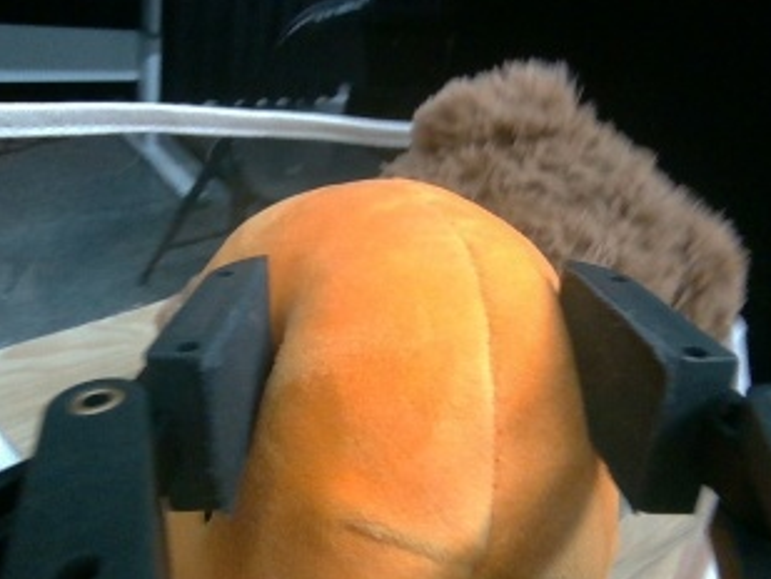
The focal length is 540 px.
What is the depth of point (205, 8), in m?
1.926
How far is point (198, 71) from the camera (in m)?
2.055
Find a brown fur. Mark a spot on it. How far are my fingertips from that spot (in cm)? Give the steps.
Where the fingertips would meet: at (412, 292), depth: about 11.2 cm
Brown fur: at (517, 148), depth: about 19.1 cm
Forward = object depth - fingertip depth = 19.1 - 11.2 = 7.9 cm
Right of the fingertips: about 4.4 cm
Down from the fingertips: about -4.9 cm
Total distance = sqrt(forward^2 + right^2 + down^2) = sqrt(7.9^2 + 4.4^2 + (-4.9)^2) = 10.3 cm
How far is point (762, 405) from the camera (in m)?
0.067
